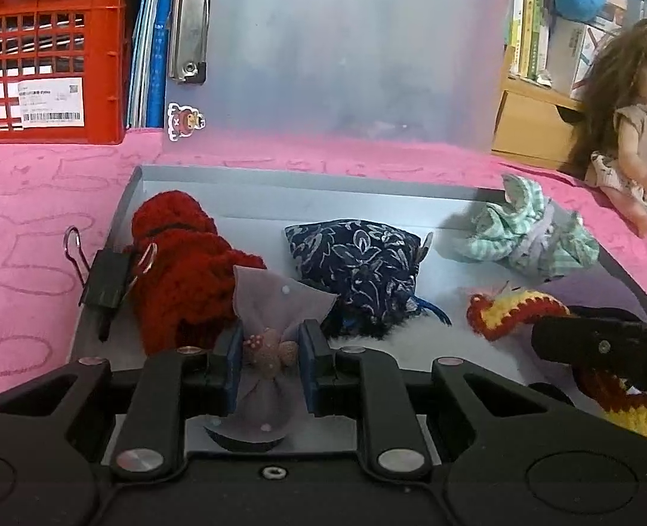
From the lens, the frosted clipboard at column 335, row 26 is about 34.8 cm away.
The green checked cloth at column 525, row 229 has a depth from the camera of 25.3 cm.
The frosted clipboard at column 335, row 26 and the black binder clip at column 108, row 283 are 30.2 cm apart.
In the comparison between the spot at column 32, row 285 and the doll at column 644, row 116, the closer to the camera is the spot at column 32, row 285.
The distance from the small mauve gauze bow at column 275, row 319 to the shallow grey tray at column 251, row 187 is 11.9 cm.
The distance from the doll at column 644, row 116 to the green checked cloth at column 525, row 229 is 33.0 cm.
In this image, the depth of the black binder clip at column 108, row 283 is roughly 15.5 cm.
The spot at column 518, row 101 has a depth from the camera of 44.1 cm.
